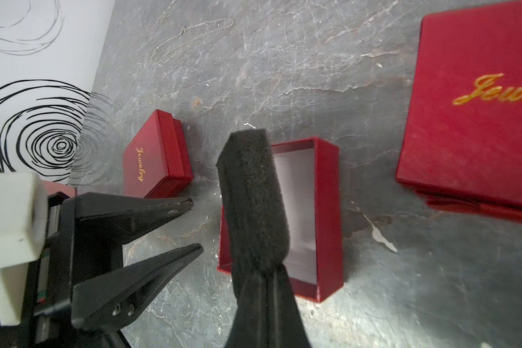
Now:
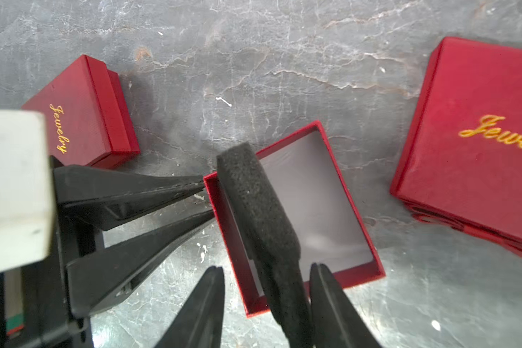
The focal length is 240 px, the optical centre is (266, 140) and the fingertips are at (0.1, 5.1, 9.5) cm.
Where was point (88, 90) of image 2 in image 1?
[157, 133]
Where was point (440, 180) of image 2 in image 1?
[439, 156]
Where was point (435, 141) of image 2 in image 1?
[428, 116]
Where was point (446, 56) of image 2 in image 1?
[427, 32]
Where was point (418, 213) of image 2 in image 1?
[429, 200]
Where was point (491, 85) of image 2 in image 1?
[481, 46]
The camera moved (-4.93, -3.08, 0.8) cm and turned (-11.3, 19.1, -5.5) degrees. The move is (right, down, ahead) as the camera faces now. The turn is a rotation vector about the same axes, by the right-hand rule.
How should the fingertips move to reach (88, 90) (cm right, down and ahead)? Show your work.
Match in image 1: (157, 133)
Lens distortion: small
Corrected for the turn = (157, 133) rotated by (11.3, -19.1, 5.5) degrees = (35, 58)
Parallax in x = 35 − 88 = -53 px
Pixels from centre = 35 − 266 = -231 px
Depth = (focal length × move right − pixels from centre × move ahead) ÷ parallax = (240 × (-4.93) − (-231) × 0.8) ÷ (-53) = (-1183.2 − (-184.8)) ÷ (-53) = -998.4 ÷ (-53) = 18.8 cm
Right of the camera ≈ -14.0 cm
Down from the camera ≈ -3.6 cm
Offset = (right, down, depth) − fingertips = (-14.0, -3.6, 18.8) − (0.1, 5.1, 9.5) = (-14.1, -8.7, 9.3) cm
Between the fingers? no
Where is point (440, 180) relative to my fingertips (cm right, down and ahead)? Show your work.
Match in image 1: (439, 156)
Lens distortion: small
Corrected for the turn = (439, 156) rotated by (11.3, -19.1, 5.5) degrees = (338, 120)
Parallax in x = 338 − 440 = -102 px
Pixels from centre = 338 − 266 = 72 px
Depth = (focal length × move right − pixels from centre × move ahead) ÷ parallax = (240 × (-4.93) − 72 × 0.8) ÷ (-102) = (-1183.2 − 57.6) ÷ (-102) = -1240.8 ÷ (-102) = 12.2 cm
Right of the camera = (x − centre x) × depth ÷ focal length = (440 − 266) × 12.2 ÷ 240 = 8.8 cm
Down from the camera = (y − centre y) × depth ÷ focal length = (180 − 140) × 12.2 ÷ 240 = 2.0 cm
Offset = (right, down, depth) − fingertips = (8.8, 2.0, 12.2) − (0.1, 5.1, 9.5) = (8.7, -3.1, 2.7) cm
Between the fingers? no
